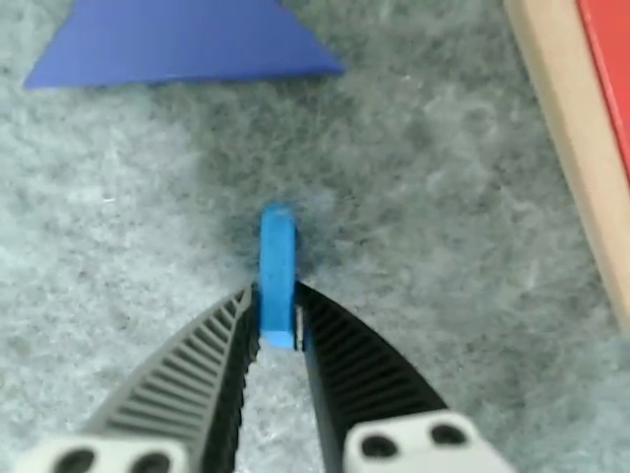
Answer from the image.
1. Roughly how far is the spot at pixel (x=23, y=439) from the dark blue triangle at (x=178, y=40) in the actual scene? I need it in millimetres. Use a full sentence.
The distance of the spot at pixel (x=23, y=439) from the dark blue triangle at (x=178, y=40) is about 147mm.
2. Depth order question: does the spot at pixel (x=134, y=285) come after the dark blue triangle at (x=178, y=40) going away from the camera?
yes
3. Distance of the spot at pixel (x=134, y=285) relative to the spot at pixel (x=535, y=94)? I need it in millimetres. Use a full sentence.
The direct distance between the spot at pixel (x=535, y=94) and the spot at pixel (x=134, y=285) works out to 120mm.
